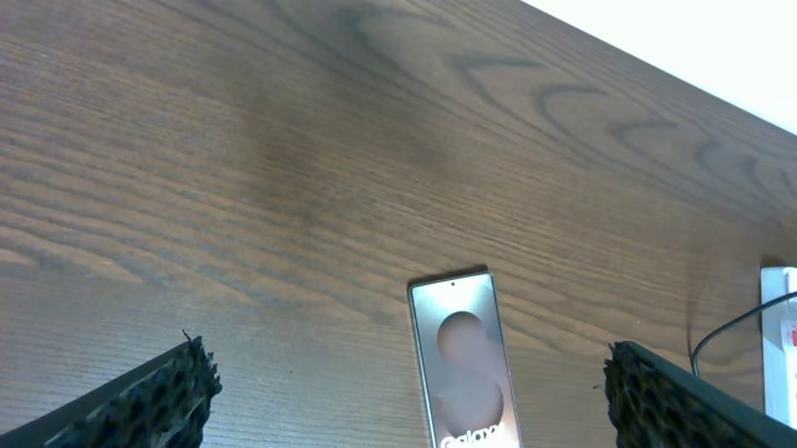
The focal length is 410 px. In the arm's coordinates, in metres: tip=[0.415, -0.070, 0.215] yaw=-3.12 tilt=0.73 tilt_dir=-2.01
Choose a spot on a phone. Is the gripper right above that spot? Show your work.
Phone: pixel (466, 378)
Where the gripper would land: (288, 321)
Error right in the image ≈ 0.147 m
Error up in the image ≈ -0.048 m
Image right, in the arm's axes = (cos(yaw), sin(yaw)) = (cos(-3.12), sin(-3.12)) = (-1.000, -0.022)
Image up, in the arm's axes = (-sin(yaw), cos(yaw)) = (0.022, -1.000)
Move = error right × image right + error up × image up = 0.147 × (-1.000, -0.022) + (-0.048) × (0.022, -1.000) = (-0.148, 0.045) m
New position = tip + move = (0.415, -0.070) + (-0.148, 0.045) = (0.267, -0.025) m
Distance to move = √((-0.148)² + 0.045²) = 0.155 m
Lined up (within 0.02 m)? 0.155 ≥ 0.02, so no
